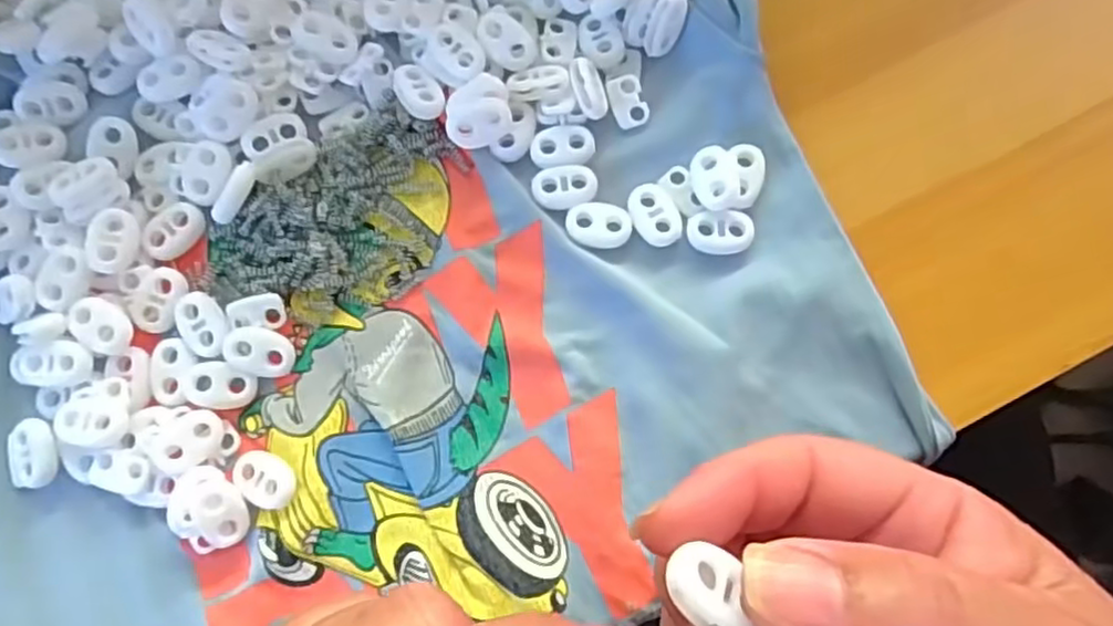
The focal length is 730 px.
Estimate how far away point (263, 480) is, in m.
0.229
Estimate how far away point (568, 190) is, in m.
0.249
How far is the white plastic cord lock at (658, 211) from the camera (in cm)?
24.9
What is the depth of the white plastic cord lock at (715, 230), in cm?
24.7
